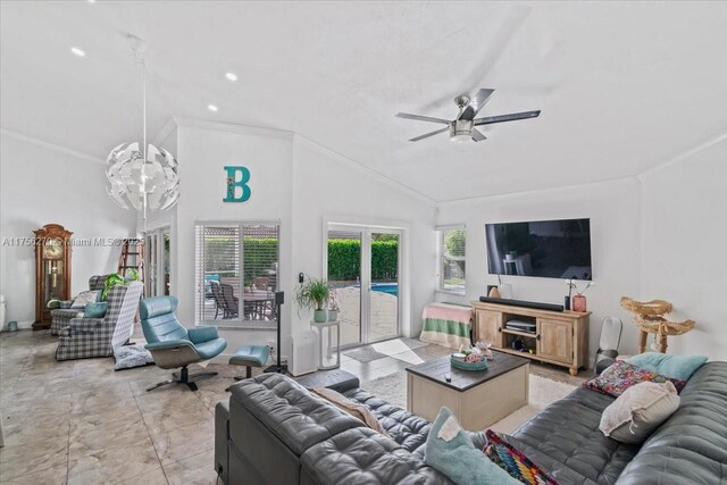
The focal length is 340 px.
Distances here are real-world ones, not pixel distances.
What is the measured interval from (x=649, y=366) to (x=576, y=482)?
5.34 ft

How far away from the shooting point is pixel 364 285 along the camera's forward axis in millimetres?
5770

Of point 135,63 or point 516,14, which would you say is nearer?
point 516,14

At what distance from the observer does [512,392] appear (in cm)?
340

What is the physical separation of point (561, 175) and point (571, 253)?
1.07 metres

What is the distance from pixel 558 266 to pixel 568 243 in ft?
1.16

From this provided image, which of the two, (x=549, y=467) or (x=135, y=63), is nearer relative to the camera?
(x=549, y=467)

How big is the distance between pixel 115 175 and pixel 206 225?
243 centimetres

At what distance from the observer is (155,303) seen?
4199 mm

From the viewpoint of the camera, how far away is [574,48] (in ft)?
7.65

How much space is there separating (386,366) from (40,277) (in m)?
7.01

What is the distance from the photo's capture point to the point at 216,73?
349 centimetres

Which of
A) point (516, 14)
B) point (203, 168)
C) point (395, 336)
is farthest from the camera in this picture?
point (395, 336)

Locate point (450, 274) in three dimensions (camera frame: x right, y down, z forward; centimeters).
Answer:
(163, 60, 645)

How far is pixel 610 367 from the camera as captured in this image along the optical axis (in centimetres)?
291

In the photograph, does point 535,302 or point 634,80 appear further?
point 535,302

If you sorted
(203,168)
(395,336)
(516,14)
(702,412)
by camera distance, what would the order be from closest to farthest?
(702,412)
(516,14)
(203,168)
(395,336)

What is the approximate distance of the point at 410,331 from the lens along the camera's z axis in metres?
6.21

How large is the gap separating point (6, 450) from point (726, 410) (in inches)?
196

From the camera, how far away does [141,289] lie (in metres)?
5.76

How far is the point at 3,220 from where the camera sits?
6539 millimetres

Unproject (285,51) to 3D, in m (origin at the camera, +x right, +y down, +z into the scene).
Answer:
(-0.66, -1.61, 2.89)

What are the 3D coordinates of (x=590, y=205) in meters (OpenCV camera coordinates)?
(3.09, -0.51, 4.68)
